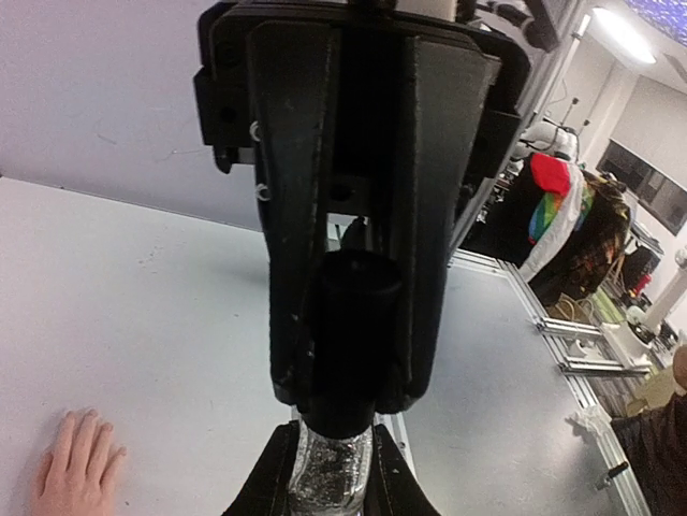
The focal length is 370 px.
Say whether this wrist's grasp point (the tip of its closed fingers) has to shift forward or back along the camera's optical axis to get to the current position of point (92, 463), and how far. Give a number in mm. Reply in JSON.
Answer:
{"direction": "forward", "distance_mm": 168}

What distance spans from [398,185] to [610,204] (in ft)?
5.001

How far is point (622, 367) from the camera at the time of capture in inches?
26.73

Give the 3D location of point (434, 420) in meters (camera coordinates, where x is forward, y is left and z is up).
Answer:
(0.462, -0.140, -0.237)

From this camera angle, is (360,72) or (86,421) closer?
(360,72)

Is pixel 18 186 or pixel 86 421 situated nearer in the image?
pixel 86 421

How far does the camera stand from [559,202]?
1.205 m

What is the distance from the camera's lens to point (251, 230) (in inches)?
27.77

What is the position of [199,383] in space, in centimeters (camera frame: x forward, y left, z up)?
(40.8, 16.5, -16.1)

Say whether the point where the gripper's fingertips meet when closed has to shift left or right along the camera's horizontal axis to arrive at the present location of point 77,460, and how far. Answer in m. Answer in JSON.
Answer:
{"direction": "left", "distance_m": 0.248}

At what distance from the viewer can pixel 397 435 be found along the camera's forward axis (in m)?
0.425

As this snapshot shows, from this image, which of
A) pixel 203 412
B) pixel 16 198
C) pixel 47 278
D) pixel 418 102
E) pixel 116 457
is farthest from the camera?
pixel 16 198

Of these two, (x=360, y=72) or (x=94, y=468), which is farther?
(x=94, y=468)

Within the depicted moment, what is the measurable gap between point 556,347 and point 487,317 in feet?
0.636

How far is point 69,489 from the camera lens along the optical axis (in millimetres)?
222

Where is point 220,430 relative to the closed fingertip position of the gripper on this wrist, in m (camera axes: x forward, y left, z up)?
(0.275, 0.129, -0.151)

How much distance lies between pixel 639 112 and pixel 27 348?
597.9 centimetres

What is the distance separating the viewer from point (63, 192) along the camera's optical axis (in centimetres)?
58.5

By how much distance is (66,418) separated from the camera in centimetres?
28.6

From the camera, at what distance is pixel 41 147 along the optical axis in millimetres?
559

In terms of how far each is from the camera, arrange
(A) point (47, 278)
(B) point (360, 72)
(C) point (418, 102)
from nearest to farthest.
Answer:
(C) point (418, 102) → (B) point (360, 72) → (A) point (47, 278)

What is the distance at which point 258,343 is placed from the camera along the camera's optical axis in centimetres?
49.0

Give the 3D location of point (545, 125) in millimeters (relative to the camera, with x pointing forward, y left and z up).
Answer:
(1705, -1166, 694)

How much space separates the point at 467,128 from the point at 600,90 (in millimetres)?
5489

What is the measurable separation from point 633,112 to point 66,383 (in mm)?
5975

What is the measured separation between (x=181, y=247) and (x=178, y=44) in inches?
13.80

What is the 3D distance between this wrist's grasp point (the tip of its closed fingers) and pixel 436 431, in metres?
0.428
